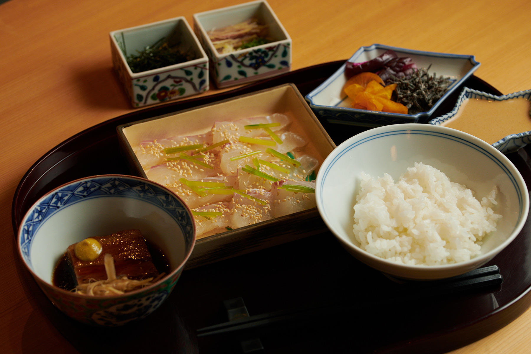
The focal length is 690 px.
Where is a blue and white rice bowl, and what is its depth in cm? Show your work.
Position in the image: (395, 163)
Endpoints: (317, 179), (527, 195)
Span in the image = sqrt((527 - 317)**2 + (195 - 179)**2) = 211 px
Real span ~ 14.0 cm
Distance = focal length * real span / span in the image = 690 * 14.0 / 211 = 45.8 cm
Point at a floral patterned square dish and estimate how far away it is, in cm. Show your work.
Position in the image: (166, 65)
Endpoints: (111, 52), (207, 71)
Span in the image = sqrt((207 - 111)**2 + (71 - 52)**2) = 98 px
Real span ~ 8.5 cm
Distance = focal length * real span / span in the image = 690 * 8.5 / 98 = 59.8 cm
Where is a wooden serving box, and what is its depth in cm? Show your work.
Position in the image: (236, 112)
Endpoints: (183, 110), (311, 234)
Span in the image = sqrt((311 - 183)**2 + (234 - 110)**2) = 178 px
Real span ~ 13.6 cm
Distance = focal length * real span / span in the image = 690 * 13.6 / 178 = 52.7 cm
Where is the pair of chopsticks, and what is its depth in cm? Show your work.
Position in the image: (341, 310)
Endpoints: (198, 335), (500, 276)
Span in the image = sqrt((500 - 198)**2 + (335 - 276)**2) = 308 px
Real span ~ 18.6 cm
Distance = focal length * real span / span in the image = 690 * 18.6 / 308 = 41.7 cm
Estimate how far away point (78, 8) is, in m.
0.678
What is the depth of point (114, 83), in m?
0.606
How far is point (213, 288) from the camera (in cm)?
44.6
